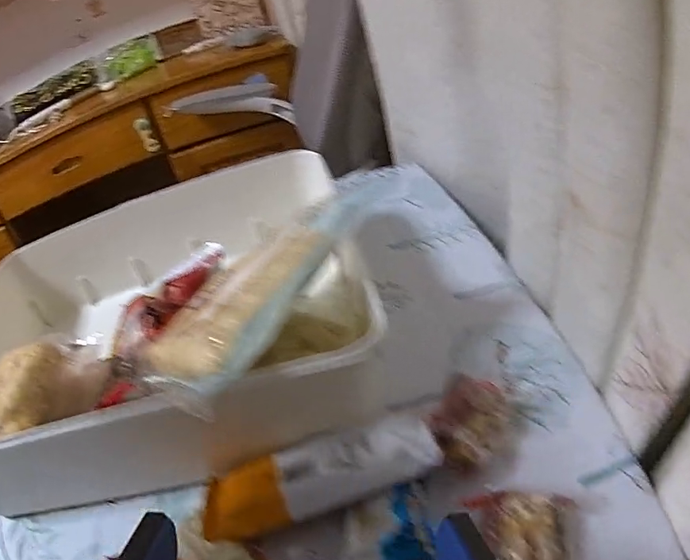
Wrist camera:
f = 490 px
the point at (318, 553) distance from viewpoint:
22 centimeters
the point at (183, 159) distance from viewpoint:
114 centimeters
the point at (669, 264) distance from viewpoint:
19 centimeters
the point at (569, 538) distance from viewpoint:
21 centimeters
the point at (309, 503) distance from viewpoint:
22 centimeters
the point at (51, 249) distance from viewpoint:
40 centimeters
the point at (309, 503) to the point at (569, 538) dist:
14 centimeters
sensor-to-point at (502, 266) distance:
38 centimeters
